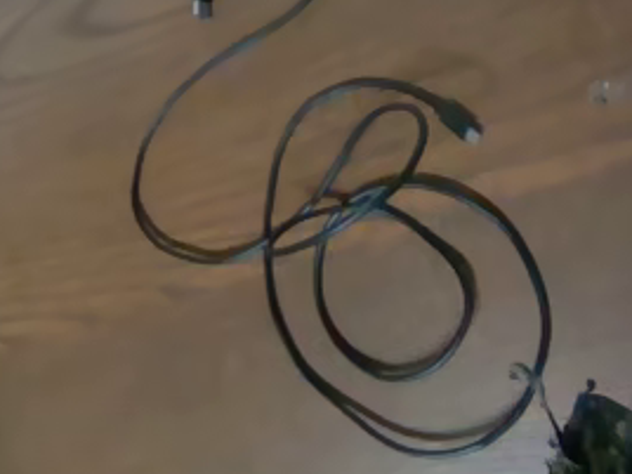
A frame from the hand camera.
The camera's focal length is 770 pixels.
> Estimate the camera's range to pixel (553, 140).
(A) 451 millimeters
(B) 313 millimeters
A
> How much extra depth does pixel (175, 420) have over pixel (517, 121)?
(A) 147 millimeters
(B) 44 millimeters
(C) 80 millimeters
C
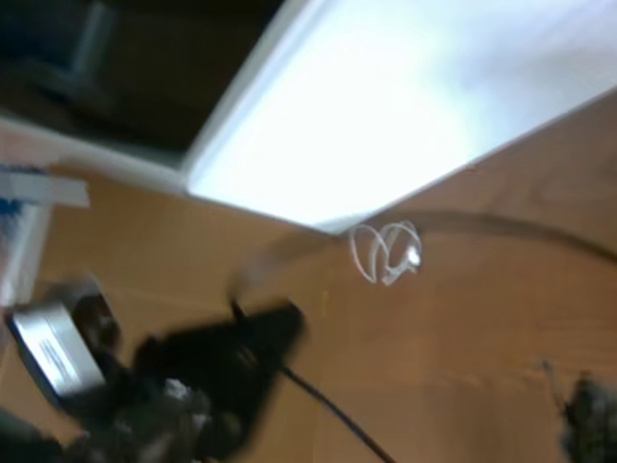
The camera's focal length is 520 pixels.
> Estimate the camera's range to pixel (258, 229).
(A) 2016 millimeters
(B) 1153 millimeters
B
